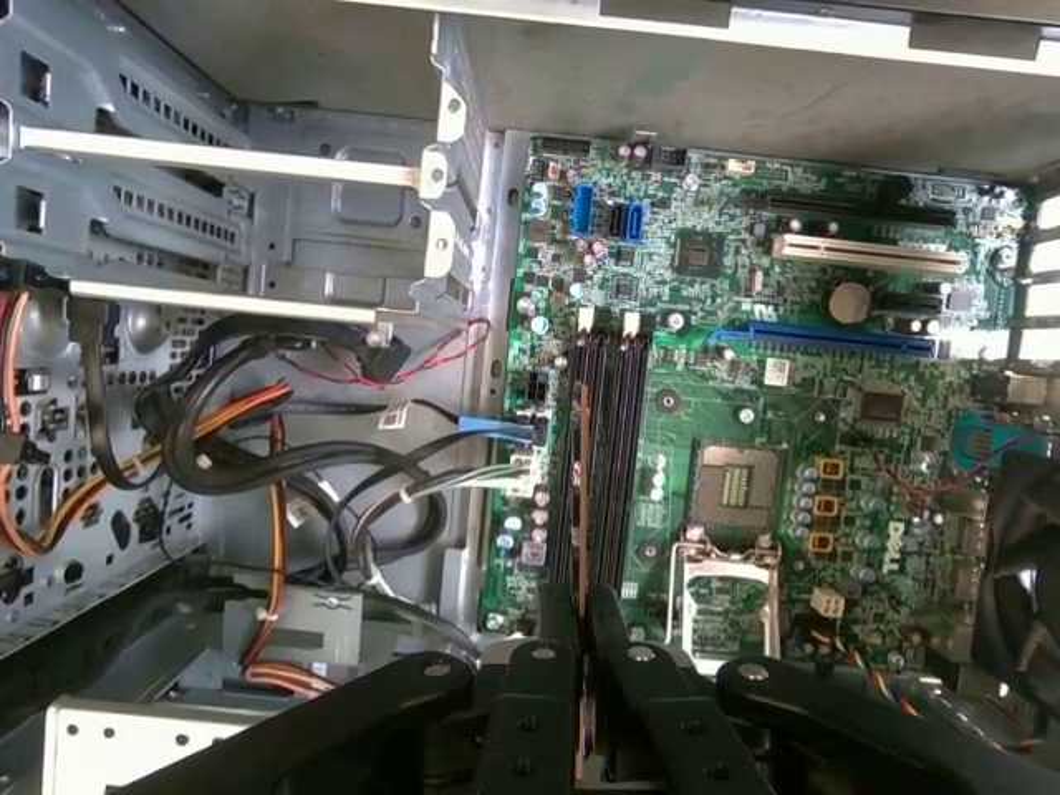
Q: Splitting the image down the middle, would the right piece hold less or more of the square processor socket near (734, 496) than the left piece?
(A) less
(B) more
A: (B) more
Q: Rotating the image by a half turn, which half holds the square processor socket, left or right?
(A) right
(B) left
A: (B) left
